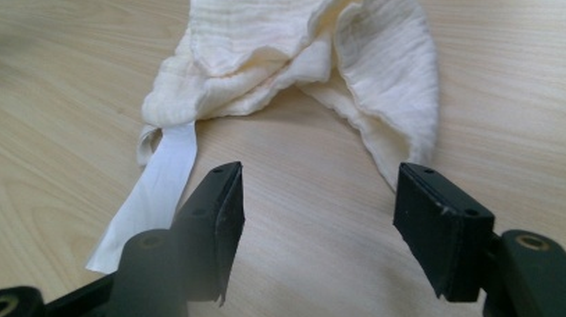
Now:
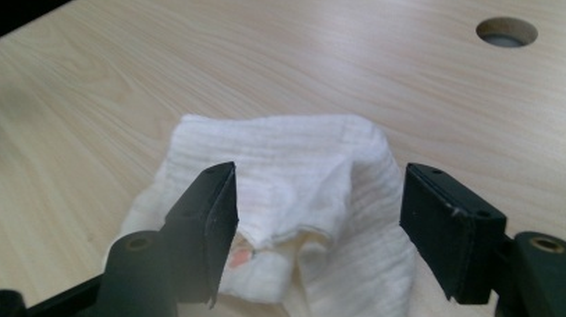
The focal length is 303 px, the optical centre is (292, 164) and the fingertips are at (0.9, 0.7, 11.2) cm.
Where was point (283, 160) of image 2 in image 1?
[298, 4]
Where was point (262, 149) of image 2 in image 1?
[278, 0]
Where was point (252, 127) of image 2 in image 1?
out of view
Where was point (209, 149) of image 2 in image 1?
[229, 2]
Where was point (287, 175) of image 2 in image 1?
[306, 16]
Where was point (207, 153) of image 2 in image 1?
[229, 6]
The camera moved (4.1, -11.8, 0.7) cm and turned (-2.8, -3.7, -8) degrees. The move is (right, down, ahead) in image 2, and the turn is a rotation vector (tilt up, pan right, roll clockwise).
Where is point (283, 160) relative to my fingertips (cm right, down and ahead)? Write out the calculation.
In image 1: (298, 4)
Lens distortion: small
With the camera's turn undone = (298, 4) rotated by (2.8, 3.7, 8) degrees = (342, -13)
Parallax in y = -13 − 160 = -173 px
Pixels from centre = -13 − 164 = -177 px
Depth = (focal length × move down − pixels from centre × move ahead) / parallax = (303 × (-11.8) − (-177) × 0.7) / (-173) = (-3575.4 − (-123.9)) / (-173) = -3451.5 / (-173) = 20.0 cm
Right of the camera = (x − centre x) × depth / focal length = (283 − 292) × 20.0 / 303 = -0.6 cm
Down from the camera = (y − centre y) × depth / focal length = (160 − 164) × 20.0 / 303 = -0.3 cm
Offset = (right, down, depth) − fingertips = (-0.6, -0.3, 20.0) − (0.9, 0.7, 11.2) = (-1.5, -1.0, 8.8) cm
If I closed now, would that point be between the fingertips? no
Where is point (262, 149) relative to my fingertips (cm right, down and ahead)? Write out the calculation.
In image 1: (278, 0)
Lens distortion: small
With the camera's turn undone = (278, 0) rotated by (2.8, 3.7, 8) degrees = (322, -19)
Parallax in y = -19 − 149 = -168 px
Pixels from centre = -19 − 164 = -183 px
Depth = (focal length × move down − pixels from centre × move ahead) / parallax = (303 × (-11.8) − (-183) × 0.7) / (-168) = (-3575.4 − (-128.1)) / (-168) = -3447.3 / (-168) = 20.5 cm
Right of the camera = (x − centre x) × depth / focal length = (262 − 292) × 20.5 / 303 = -2.0 cm
Down from the camera = (y − centre y) × depth / focal length = (149 − 164) × 20.5 / 303 = -1.0 cm
Offset = (right, down, depth) − fingertips = (-2.0, -1.0, 20.5) − (0.9, 0.7, 11.2) = (-2.9, -1.7, 9.3) cm
If I closed now, would that point be between the fingertips? no
